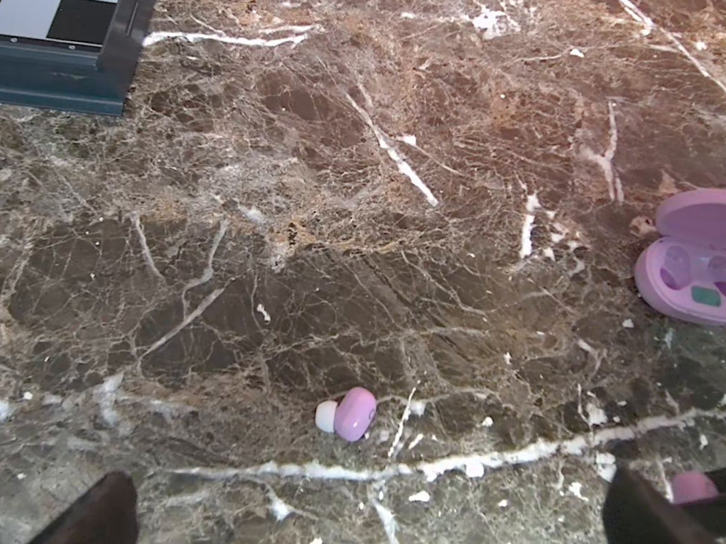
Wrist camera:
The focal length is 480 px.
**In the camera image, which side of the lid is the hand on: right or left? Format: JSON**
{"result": "left"}

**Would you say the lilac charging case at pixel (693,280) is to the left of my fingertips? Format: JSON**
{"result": false}

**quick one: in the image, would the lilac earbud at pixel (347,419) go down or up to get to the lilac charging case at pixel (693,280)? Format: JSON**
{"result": "up"}

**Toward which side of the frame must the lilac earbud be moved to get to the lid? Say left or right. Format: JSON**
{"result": "right"}

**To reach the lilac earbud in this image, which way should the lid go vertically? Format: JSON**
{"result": "down"}

